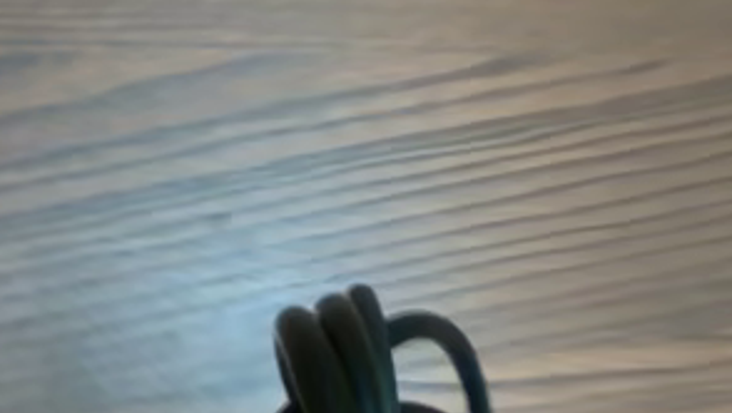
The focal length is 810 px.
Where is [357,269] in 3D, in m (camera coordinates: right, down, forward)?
(-0.003, 0.022, 0.280)

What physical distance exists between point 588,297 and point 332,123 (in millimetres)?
117

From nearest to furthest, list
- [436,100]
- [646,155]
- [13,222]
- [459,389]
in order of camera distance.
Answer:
1. [13,222]
2. [459,389]
3. [436,100]
4. [646,155]

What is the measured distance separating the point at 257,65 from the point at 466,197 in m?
0.090

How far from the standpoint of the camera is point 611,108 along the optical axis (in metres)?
0.334

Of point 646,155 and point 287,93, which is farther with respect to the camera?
point 646,155

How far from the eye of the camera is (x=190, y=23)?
0.289 metres

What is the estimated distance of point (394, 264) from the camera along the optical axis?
28.5 cm

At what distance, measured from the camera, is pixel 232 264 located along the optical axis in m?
0.268

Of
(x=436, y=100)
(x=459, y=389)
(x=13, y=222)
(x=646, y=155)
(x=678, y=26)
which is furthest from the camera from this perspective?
(x=678, y=26)

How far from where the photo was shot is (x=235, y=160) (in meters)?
0.279

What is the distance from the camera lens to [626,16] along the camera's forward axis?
350 millimetres

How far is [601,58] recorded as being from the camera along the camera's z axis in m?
0.339

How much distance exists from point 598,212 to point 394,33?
0.347 feet

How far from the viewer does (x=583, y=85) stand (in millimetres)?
333

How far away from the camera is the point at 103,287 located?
0.254m

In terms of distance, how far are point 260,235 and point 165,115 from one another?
0.051m

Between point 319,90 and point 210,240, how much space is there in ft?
0.227

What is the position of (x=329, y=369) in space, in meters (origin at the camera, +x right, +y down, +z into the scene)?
(-0.004, 0.019, 0.095)

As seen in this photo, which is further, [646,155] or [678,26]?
[678,26]

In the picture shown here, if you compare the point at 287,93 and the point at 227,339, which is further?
the point at 287,93

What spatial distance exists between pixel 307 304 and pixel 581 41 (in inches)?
6.47

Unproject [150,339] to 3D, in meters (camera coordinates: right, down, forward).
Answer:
(-0.067, 0.042, 0.254)
